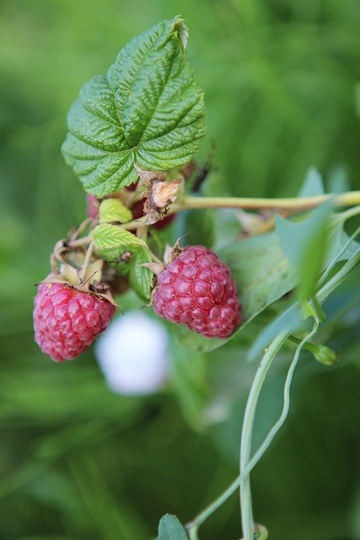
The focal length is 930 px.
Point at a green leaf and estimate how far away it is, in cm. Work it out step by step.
Pixel: (137, 113)
Endpoints: (86, 189), (185, 27)
Apparent size = √((185 − 86)² + (189 − 27)²) = 190 px
Real size ≈ 3.9 cm
Depth = focal length × real size / apparent size = 930 × 3.9 / 190 = 19.1 cm
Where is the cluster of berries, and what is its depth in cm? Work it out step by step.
Pixel: (172, 299)
Endpoints: (34, 315), (234, 283)
Apparent size = √((234 − 34)² + (315 − 283)²) = 203 px
Real size ≈ 4.2 cm
Depth = focal length × real size / apparent size = 930 × 4.2 / 203 = 19.2 cm
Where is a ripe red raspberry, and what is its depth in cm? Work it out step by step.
Pixel: (198, 294)
Endpoints: (171, 261), (231, 332)
Apparent size = √((231 − 171)² + (332 − 261)²) = 93 px
Real size ≈ 1.9 cm
Depth = focal length × real size / apparent size = 930 × 1.9 / 93 = 19.0 cm
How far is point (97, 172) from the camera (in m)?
0.19
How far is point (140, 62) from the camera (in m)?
0.18
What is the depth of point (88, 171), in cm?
19.6
